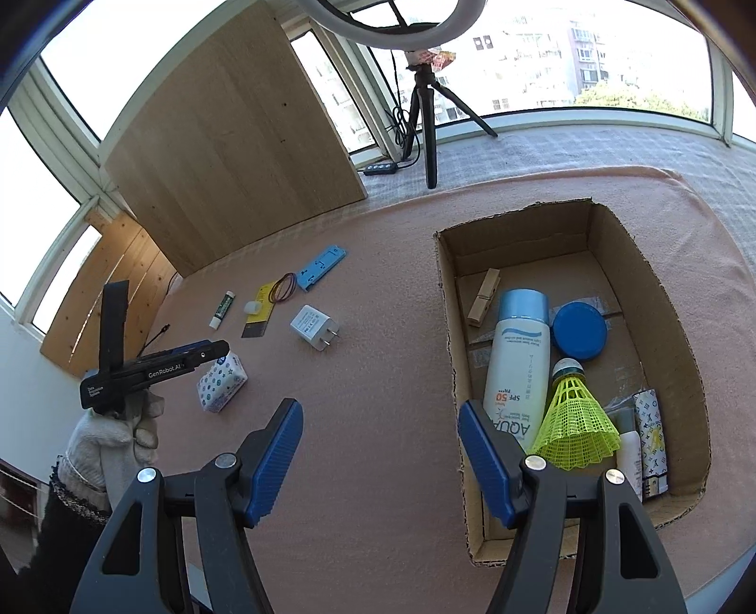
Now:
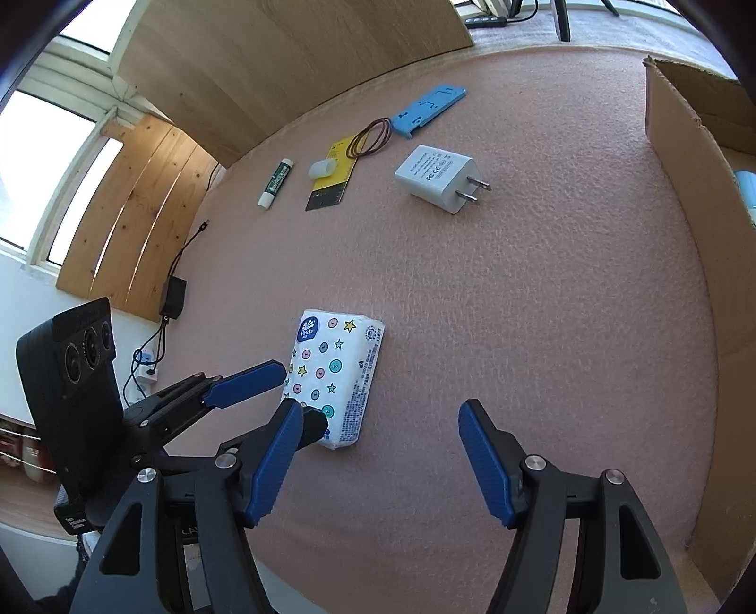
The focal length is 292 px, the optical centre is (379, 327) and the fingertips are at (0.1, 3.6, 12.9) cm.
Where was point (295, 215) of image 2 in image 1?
[234, 339]
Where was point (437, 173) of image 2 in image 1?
[310, 327]
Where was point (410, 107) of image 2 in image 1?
[309, 265]
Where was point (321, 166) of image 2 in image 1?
[252, 305]
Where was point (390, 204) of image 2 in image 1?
[290, 341]
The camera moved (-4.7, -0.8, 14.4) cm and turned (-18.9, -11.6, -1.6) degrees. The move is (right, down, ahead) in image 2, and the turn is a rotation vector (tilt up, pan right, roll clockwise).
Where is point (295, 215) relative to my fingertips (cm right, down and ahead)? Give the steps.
Same point in image 1: (234, 339)
Lens distortion: too large to triangulate
Depth by eye ≈ 27.4 cm
Right of the camera ≈ -8.7 cm
Down from the camera ≈ -11.4 cm
Offset = (right, down, depth) − fingertips = (-8.7, -11.4, 27.4) − (0.1, 3.6, 12.9) = (-8.8, -15.0, 14.5) cm
Would closing now pinch that exact spot? no
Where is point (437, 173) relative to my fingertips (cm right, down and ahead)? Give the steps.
Same point in image 1: (310, 327)
Lens distortion: too large to triangulate
Depth by eye ≈ 15.7 cm
Right of the camera ≈ 3.5 cm
Down from the camera ≈ -9.4 cm
Offset = (right, down, depth) − fingertips = (3.5, -9.4, 15.7) − (0.1, 3.6, 12.9) = (3.4, -13.0, 2.8) cm
Would closing now pinch that exact spot? no
